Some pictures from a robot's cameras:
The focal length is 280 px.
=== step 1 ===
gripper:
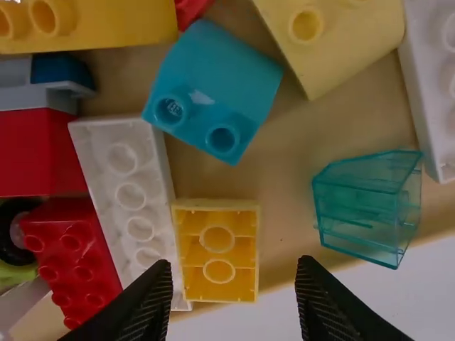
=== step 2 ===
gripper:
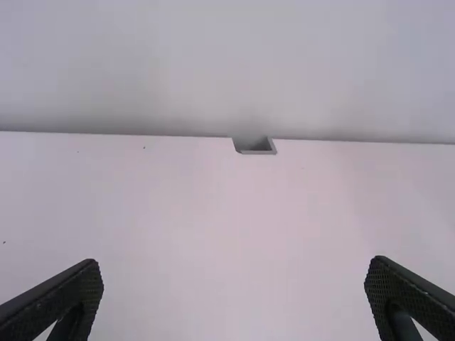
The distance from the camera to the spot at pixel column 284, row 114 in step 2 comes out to 0.43 metres.
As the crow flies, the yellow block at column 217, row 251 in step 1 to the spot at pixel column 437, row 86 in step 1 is 0.10 metres.
